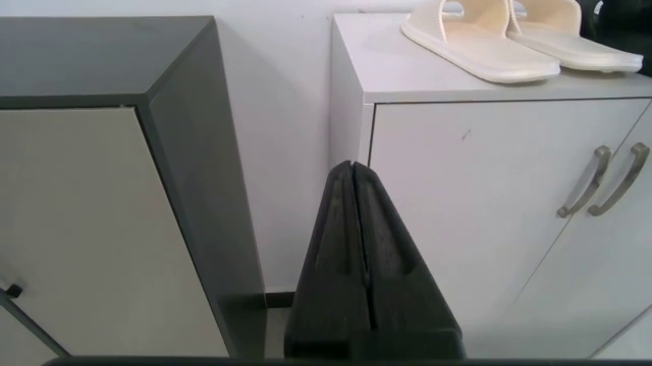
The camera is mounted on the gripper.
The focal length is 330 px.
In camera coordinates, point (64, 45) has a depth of 0.372m.
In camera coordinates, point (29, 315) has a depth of 0.405m.
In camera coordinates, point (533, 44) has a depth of 0.365m.
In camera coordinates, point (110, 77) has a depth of 0.292m.
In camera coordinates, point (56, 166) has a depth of 0.282m.
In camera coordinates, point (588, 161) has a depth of 0.347m.
